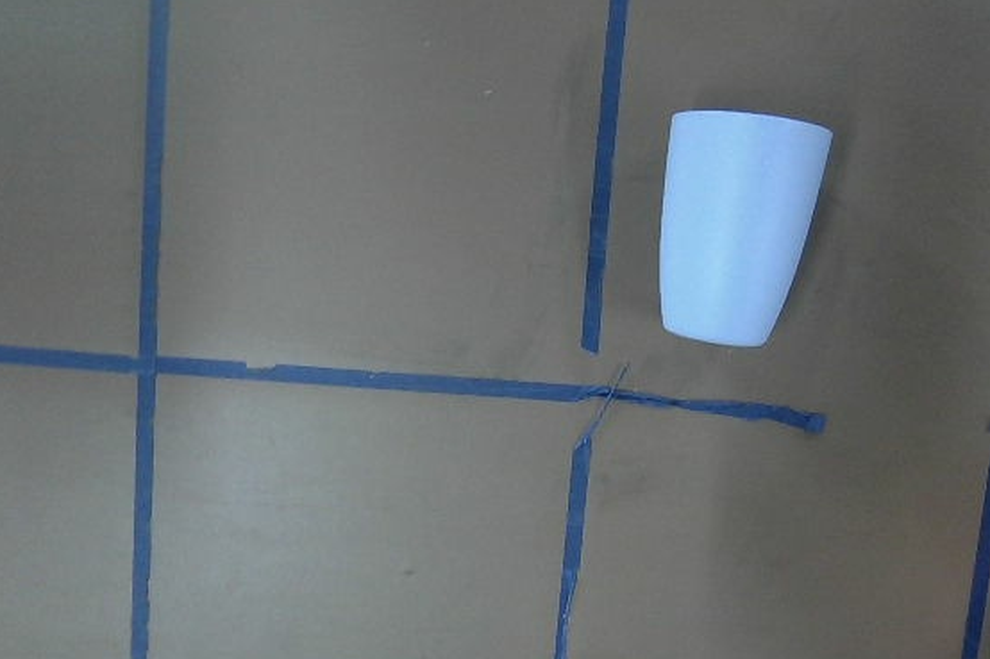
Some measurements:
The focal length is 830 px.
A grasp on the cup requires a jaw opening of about 7.2 cm.
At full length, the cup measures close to 11.0 cm.
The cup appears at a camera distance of 39.7 cm.
